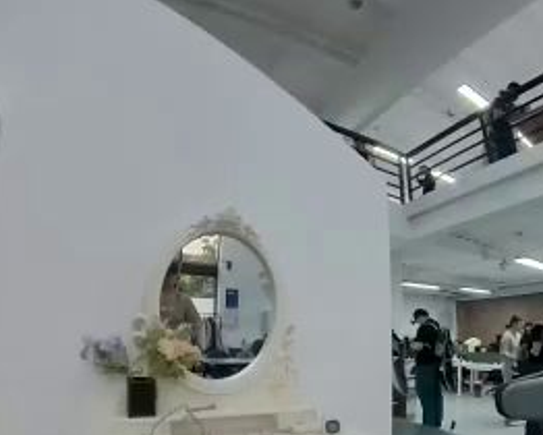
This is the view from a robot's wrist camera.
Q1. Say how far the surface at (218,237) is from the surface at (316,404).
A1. around 3.0 ft

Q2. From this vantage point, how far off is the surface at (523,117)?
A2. around 11.1 ft

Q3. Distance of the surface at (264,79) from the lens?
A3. around 6.1 ft

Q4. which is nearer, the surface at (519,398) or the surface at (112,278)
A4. the surface at (519,398)

